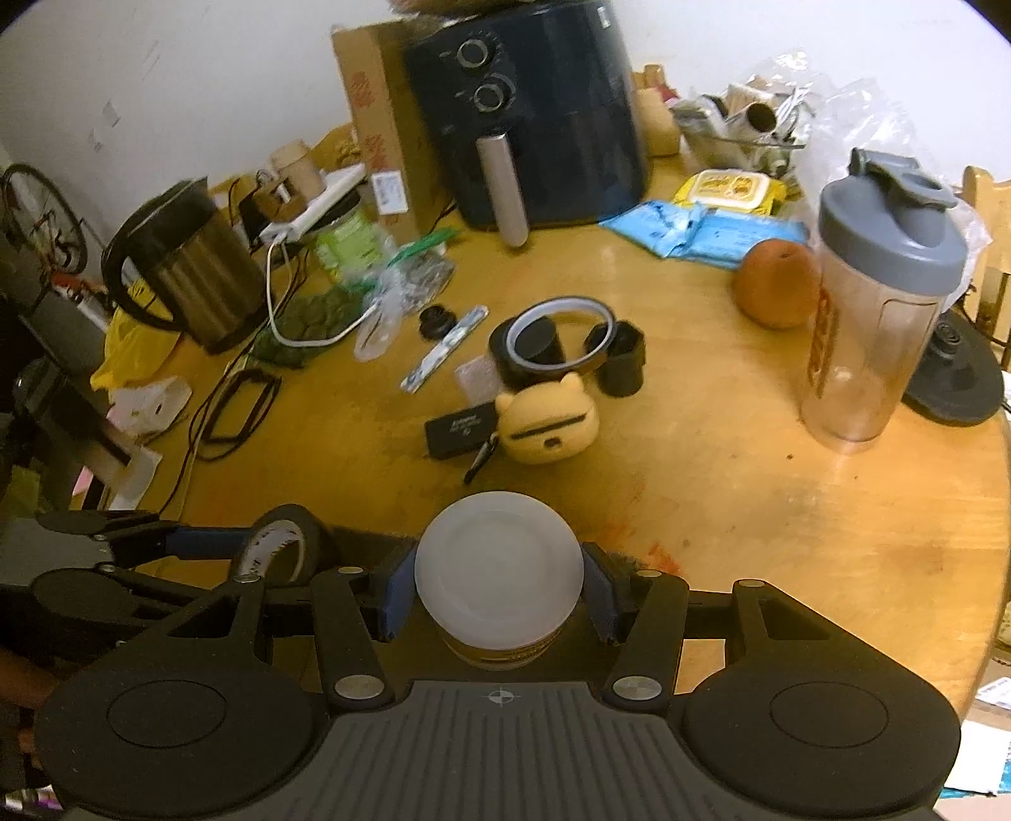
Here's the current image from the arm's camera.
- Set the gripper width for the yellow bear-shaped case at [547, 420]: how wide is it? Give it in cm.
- 7.0 cm
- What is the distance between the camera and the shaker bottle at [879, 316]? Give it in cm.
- 18.4 cm
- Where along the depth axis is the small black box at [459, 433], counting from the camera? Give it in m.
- 0.368 m
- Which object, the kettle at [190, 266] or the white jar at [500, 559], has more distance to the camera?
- The kettle
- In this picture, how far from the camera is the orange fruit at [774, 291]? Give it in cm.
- 32.6 cm
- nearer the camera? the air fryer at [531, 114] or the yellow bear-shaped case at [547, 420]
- The yellow bear-shaped case
